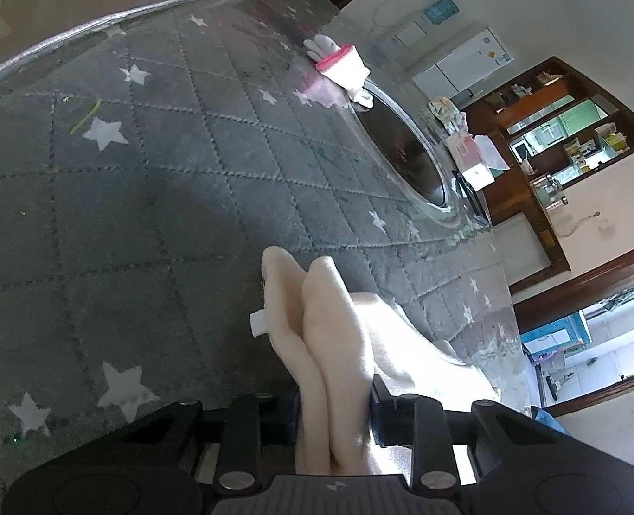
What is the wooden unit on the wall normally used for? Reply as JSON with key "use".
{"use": "storing and displaying items"}
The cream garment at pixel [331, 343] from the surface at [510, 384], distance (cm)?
Roughly 40.1 centimetres.
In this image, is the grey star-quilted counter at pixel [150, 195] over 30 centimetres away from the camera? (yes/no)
No.
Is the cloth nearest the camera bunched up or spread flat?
bunched up
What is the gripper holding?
cream-coloured cloth
